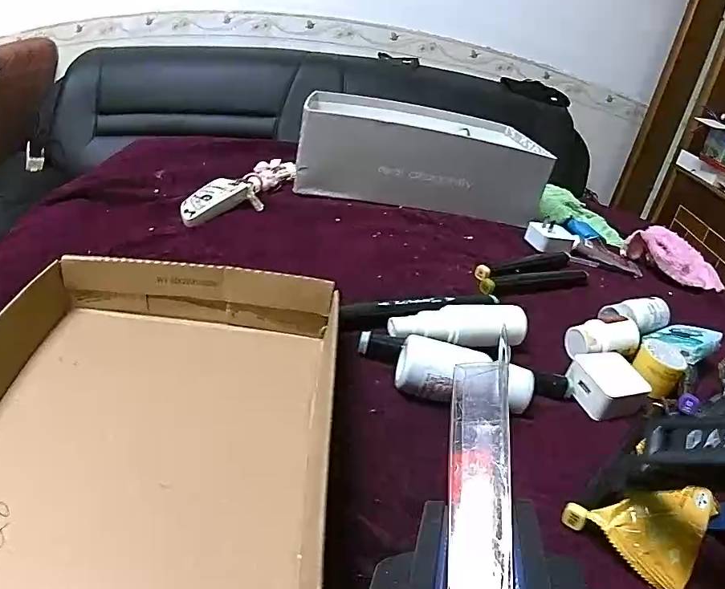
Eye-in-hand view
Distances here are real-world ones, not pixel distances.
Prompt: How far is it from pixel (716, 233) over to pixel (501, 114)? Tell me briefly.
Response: Approximately 798 millimeters.

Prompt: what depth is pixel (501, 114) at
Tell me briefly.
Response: Its depth is about 1553 millimeters.

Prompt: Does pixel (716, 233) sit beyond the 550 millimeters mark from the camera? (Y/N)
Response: Y

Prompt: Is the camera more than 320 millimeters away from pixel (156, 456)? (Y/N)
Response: N

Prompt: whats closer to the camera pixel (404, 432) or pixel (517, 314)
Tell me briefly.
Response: Pixel (404, 432) is nearer the lens.

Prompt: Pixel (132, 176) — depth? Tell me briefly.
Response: Roughly 511 millimeters from the viewpoint.

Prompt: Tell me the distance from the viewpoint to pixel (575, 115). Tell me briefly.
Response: Around 1748 millimeters.

